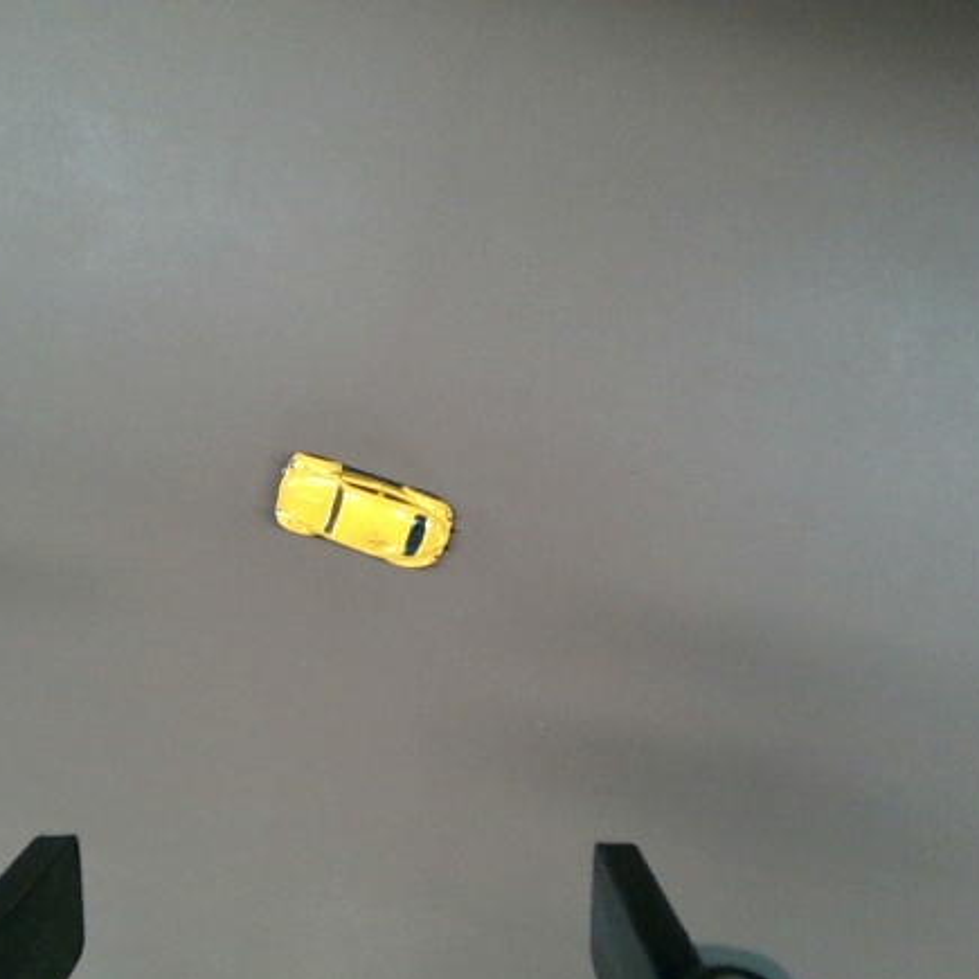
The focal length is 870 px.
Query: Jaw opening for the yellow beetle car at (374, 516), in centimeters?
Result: Around 4.3 centimeters, I'd say.
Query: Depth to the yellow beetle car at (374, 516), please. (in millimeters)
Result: Maybe 508 millimeters.
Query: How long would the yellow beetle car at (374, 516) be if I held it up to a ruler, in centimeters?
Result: It's 10.6 centimeters long.
